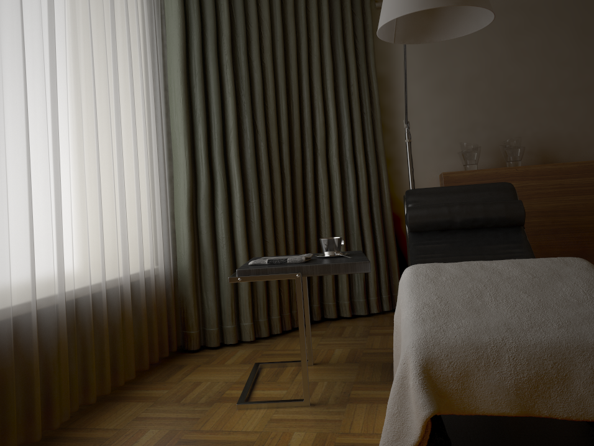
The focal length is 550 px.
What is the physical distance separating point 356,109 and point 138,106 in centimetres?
155

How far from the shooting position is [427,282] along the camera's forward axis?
69.5 inches

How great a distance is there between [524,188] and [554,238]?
34cm

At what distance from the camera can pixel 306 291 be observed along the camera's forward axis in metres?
2.63

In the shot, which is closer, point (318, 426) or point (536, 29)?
point (318, 426)

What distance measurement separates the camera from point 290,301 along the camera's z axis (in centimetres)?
339

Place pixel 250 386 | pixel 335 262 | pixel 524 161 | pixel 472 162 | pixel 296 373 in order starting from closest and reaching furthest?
pixel 335 262 → pixel 250 386 → pixel 296 373 → pixel 472 162 → pixel 524 161

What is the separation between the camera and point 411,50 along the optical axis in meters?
3.92

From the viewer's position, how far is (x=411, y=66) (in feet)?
12.9

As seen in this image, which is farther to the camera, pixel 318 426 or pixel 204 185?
pixel 204 185

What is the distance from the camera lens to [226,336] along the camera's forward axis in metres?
3.08

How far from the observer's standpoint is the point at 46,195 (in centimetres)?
193

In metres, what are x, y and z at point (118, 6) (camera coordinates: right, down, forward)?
(-0.86, -1.04, 2.54)

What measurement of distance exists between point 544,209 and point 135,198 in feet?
7.89

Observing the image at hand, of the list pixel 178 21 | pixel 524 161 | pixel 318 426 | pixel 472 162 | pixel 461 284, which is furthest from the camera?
pixel 524 161

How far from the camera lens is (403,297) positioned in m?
1.76

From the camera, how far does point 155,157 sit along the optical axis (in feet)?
9.17

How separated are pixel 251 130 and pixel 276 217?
54 centimetres

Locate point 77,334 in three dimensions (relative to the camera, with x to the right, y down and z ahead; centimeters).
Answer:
(-85, 43, 217)

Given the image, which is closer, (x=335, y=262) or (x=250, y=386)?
(x=335, y=262)

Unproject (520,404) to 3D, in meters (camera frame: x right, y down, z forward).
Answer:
(0.55, 0.45, 1.41)

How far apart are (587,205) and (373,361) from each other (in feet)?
5.63

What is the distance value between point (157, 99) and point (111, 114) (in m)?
0.51
